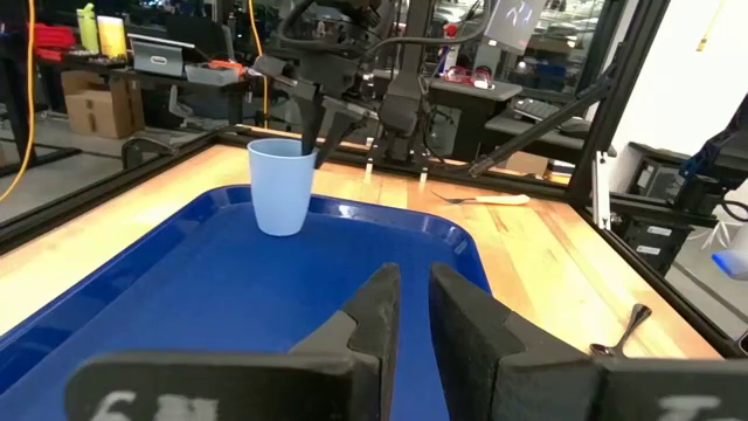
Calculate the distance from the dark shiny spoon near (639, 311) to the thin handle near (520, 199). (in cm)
31.2
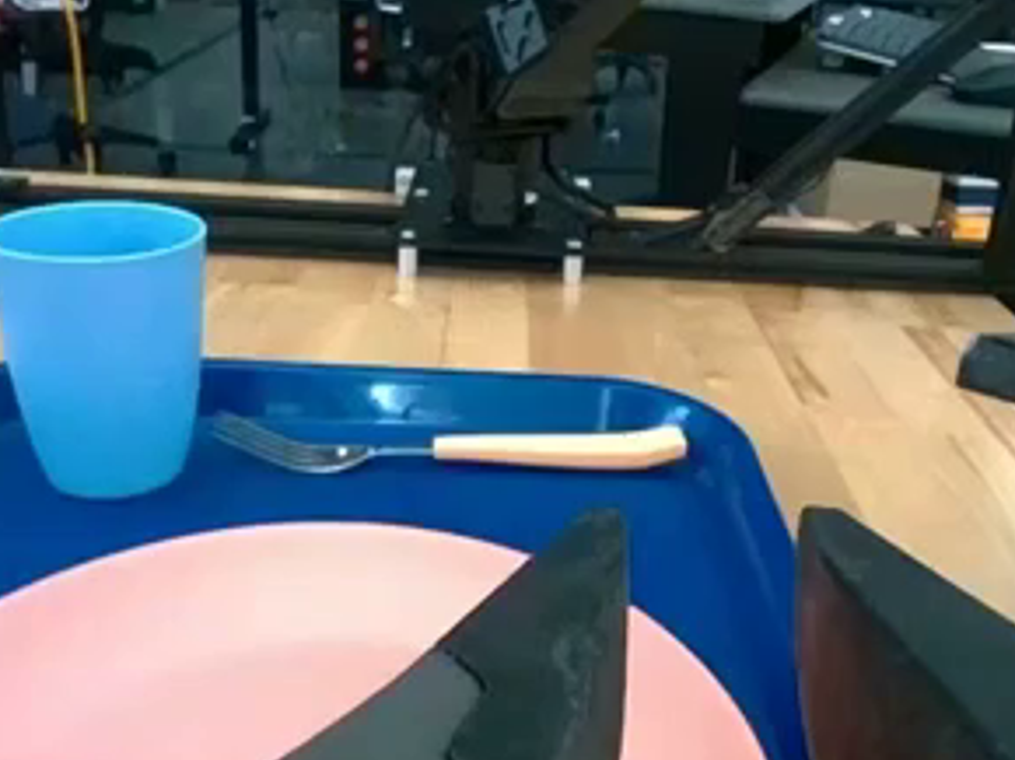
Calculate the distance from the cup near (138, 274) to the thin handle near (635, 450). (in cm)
21.7
